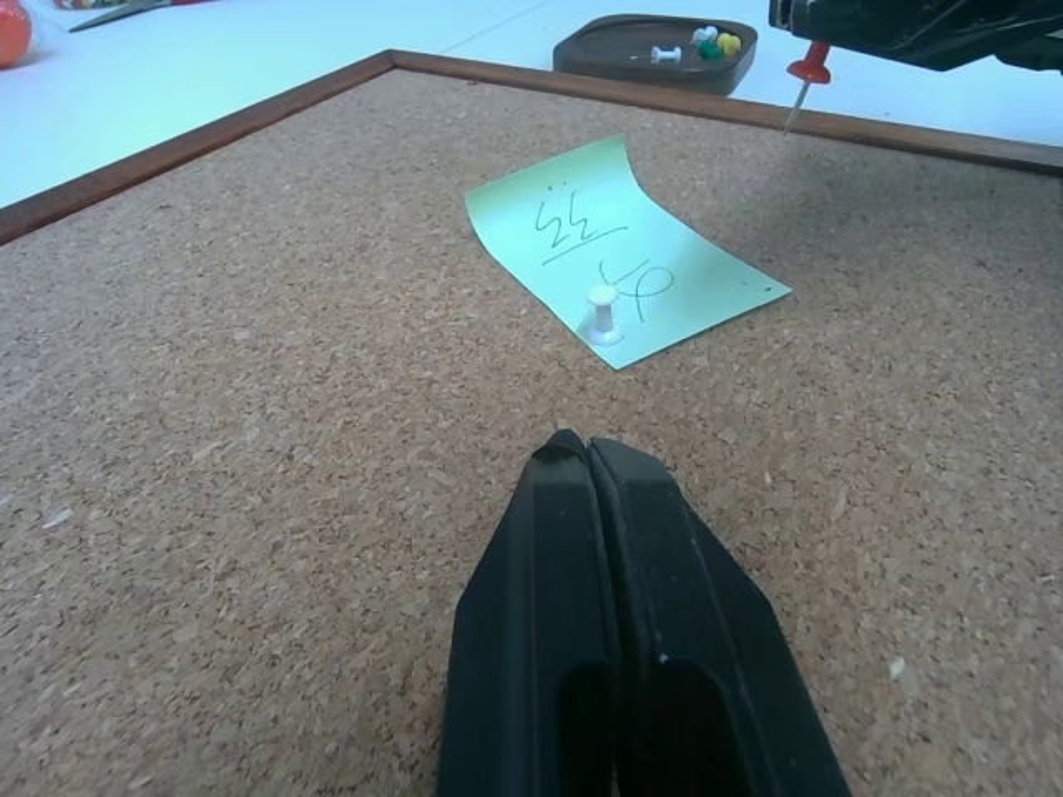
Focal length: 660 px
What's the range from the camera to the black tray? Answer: Approximately 12.1 inches
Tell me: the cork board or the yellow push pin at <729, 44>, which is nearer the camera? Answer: The cork board
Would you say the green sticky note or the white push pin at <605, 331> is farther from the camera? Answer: The green sticky note
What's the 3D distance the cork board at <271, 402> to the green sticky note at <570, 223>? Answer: Approximately 3.8 inches
